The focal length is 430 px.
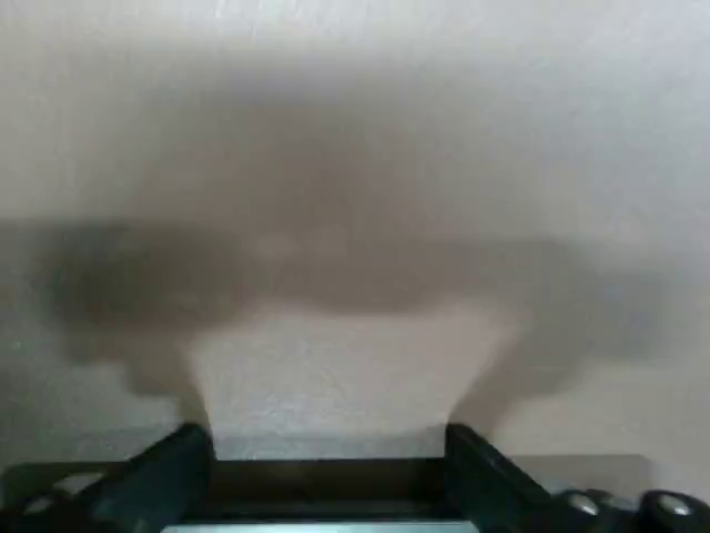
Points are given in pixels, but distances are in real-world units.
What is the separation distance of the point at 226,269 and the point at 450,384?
0.070 meters

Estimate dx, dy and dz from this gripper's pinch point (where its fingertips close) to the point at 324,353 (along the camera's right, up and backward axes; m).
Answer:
(-0.001, 0.028, 0.037)

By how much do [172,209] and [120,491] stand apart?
6.5 centimetres

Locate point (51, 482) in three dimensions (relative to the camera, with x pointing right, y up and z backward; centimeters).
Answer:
(-9.5, -6.5, -13.3)

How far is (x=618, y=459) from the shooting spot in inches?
5.18

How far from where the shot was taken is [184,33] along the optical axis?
9.6cm

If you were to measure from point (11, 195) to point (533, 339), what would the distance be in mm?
141

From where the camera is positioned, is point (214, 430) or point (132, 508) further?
point (214, 430)

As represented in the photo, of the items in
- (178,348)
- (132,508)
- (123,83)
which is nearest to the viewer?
(132,508)

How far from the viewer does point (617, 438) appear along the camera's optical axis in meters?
0.129

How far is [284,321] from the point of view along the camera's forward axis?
11.6cm

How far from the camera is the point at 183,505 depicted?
0.400ft

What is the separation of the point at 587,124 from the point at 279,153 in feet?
0.240

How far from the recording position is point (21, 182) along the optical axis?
10.6cm

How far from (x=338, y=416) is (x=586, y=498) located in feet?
0.213

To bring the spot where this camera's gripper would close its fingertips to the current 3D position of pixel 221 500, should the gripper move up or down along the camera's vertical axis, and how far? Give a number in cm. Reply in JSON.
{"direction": "down", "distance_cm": 1.9}

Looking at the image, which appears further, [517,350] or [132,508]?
[517,350]

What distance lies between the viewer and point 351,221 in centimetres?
10.7

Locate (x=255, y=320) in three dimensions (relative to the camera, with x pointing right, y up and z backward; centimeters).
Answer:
(-2.7, -1.3, -11.6)

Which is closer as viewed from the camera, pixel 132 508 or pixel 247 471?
pixel 132 508

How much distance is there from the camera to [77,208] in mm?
108

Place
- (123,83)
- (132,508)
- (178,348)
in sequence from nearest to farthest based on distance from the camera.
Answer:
(132,508)
(123,83)
(178,348)

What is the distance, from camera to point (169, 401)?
12.4cm

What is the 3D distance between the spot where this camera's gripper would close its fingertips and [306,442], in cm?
2.8

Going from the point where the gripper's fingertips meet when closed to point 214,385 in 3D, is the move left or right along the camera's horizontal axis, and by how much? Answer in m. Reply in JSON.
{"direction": "left", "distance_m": 0.032}

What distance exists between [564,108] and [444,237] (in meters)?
0.040

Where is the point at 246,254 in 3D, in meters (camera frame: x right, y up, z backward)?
(-0.028, 0.005, -0.110)
